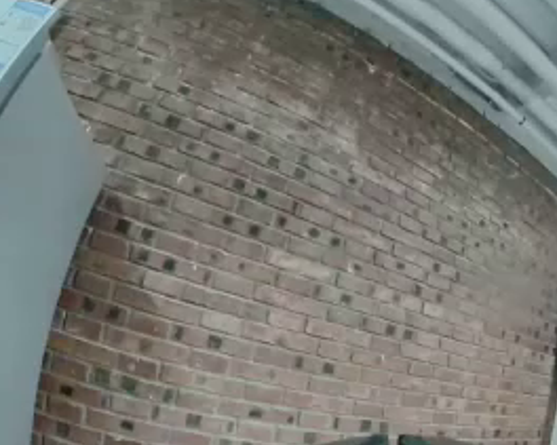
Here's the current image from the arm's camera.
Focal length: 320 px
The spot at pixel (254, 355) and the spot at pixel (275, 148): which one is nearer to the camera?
Should be the spot at pixel (254, 355).
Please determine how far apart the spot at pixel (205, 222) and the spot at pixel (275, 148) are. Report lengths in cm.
approx 32.8 cm
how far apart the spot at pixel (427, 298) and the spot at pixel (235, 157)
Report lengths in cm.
About 83.0 cm.
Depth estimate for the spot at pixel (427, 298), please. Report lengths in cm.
The camera is 106.4 cm from the spot at pixel (427, 298).
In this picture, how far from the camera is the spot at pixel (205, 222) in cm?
Its depth is about 97.1 cm.
